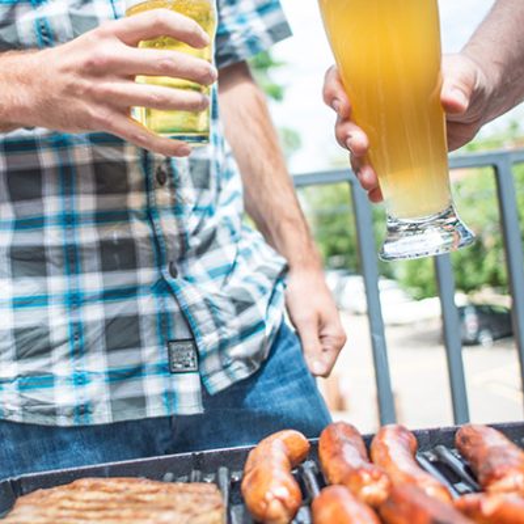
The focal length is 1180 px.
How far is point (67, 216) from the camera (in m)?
1.608
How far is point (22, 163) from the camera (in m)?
1.599
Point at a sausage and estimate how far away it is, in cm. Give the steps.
Position in the image: (351, 464)
Edge pixels: (325, 429), (380, 502)
Apparent size = sqrt((380 - 325)^2 + (502 - 429)^2) = 91 px
True size: about 10.2 cm
Depth = focal length * true size / apparent size = 1180 * 10.2 / 91 = 132.3 cm
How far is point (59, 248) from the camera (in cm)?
160.5
